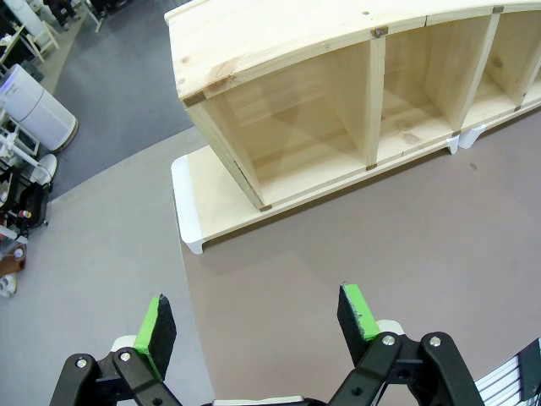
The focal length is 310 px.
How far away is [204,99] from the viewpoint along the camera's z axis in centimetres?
27.3

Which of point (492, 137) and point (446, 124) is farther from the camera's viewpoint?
point (492, 137)

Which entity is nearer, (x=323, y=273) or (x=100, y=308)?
(x=323, y=273)

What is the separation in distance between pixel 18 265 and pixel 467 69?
2.852 metres

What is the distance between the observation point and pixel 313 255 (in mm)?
518

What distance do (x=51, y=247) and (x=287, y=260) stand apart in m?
2.139

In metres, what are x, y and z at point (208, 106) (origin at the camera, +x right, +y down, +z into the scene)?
(-0.064, -0.105, 0.303)

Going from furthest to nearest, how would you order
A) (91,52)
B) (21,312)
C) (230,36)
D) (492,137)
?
(91,52) → (21,312) → (492,137) → (230,36)

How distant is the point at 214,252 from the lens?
0.565 meters

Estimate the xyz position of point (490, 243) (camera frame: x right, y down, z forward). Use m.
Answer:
(0.390, 0.063, 0.442)

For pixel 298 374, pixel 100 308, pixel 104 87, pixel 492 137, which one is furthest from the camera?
pixel 104 87

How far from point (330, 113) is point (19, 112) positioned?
242.5cm

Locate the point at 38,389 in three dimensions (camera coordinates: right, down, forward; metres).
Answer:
(-1.619, 1.271, 1.407)

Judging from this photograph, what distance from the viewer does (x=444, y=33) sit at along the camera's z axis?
0.366 meters

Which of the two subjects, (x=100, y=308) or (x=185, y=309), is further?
(x=100, y=308)

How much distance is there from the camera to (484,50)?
30.3 centimetres

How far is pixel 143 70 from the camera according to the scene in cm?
237.9

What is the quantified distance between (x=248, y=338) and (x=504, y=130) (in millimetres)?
667

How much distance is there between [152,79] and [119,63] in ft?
2.330

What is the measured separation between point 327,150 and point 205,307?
353 millimetres

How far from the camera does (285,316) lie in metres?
0.487

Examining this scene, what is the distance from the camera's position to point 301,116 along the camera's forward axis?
0.560m

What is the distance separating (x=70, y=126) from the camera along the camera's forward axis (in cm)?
226.2
